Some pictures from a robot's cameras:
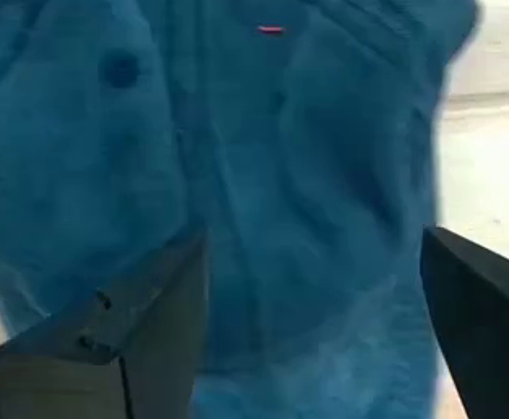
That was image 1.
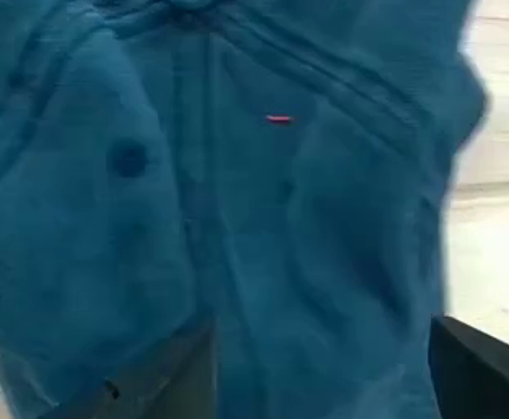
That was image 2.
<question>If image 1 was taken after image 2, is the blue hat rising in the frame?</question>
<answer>Yes</answer>
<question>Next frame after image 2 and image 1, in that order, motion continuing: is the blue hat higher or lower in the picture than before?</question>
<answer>Higher</answer>
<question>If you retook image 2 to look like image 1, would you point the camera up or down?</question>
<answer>Down</answer>
